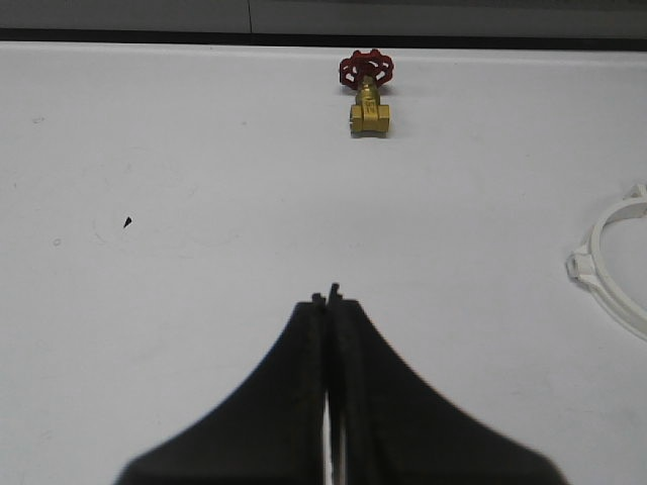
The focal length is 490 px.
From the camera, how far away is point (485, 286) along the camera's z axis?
14.69 inches

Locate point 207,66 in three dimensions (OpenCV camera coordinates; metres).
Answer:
(-0.120, -0.158, 0.512)

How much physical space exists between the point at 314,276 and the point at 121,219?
0.162 metres

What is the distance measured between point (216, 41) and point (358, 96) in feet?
0.594

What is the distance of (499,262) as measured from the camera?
1.266 ft

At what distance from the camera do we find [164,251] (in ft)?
1.254

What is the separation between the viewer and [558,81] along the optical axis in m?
0.515

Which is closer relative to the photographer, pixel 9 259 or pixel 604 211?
pixel 9 259

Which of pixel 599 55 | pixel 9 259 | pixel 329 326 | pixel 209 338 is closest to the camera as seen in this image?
pixel 329 326

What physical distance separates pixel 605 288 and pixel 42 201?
1.436 feet

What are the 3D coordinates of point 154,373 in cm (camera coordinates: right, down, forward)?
(-11.2, 10.1, 32.8)

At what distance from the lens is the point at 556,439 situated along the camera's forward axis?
31.1 centimetres

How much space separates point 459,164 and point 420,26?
0.592 ft

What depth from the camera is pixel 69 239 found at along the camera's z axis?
1.264 feet

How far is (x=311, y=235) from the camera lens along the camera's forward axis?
1.299ft

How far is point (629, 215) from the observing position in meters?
0.411

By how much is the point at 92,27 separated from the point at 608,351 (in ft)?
1.843

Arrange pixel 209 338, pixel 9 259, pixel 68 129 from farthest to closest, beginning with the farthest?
pixel 68 129, pixel 9 259, pixel 209 338

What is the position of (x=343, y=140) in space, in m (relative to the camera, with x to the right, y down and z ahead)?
(0.017, -0.073, 0.458)

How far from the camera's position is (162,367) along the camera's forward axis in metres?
0.331

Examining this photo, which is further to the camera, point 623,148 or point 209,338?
point 623,148

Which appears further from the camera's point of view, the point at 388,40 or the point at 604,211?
the point at 388,40

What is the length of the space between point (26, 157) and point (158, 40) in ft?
0.615
